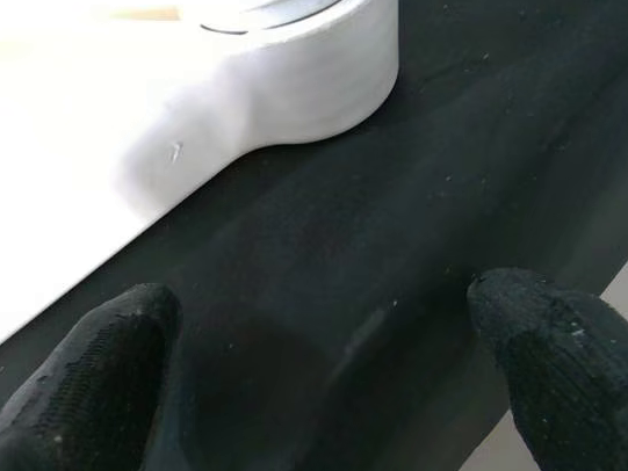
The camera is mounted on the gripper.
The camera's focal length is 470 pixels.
From the camera's point of view, which is nearer: the spot at pixel x=454, y=181 or the spot at pixel x=325, y=434? the spot at pixel x=325, y=434
Camera-to-spot at pixel x=568, y=244 range? approx. 126 mm
Guess how far the spot at pixel x=442, y=82 is from the lens. approx. 141 mm
please estimate depth for the spot at pixel x=300, y=122 approx. 129 mm
